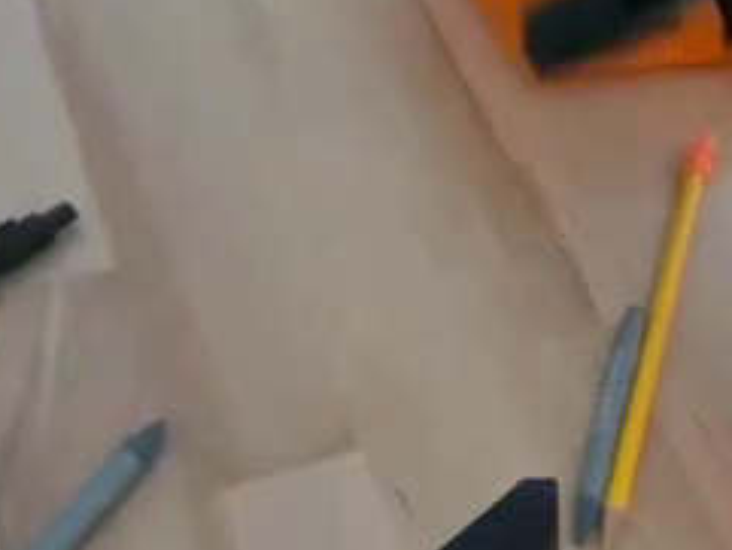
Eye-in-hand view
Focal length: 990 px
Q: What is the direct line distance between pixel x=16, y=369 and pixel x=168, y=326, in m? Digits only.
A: 0.040
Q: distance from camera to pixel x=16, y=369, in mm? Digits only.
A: 290
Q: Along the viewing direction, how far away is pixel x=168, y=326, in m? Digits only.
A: 0.303
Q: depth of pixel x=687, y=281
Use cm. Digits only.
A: 33.7
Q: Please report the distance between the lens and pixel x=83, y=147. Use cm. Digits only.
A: 34.1
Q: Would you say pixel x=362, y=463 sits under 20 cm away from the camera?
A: no
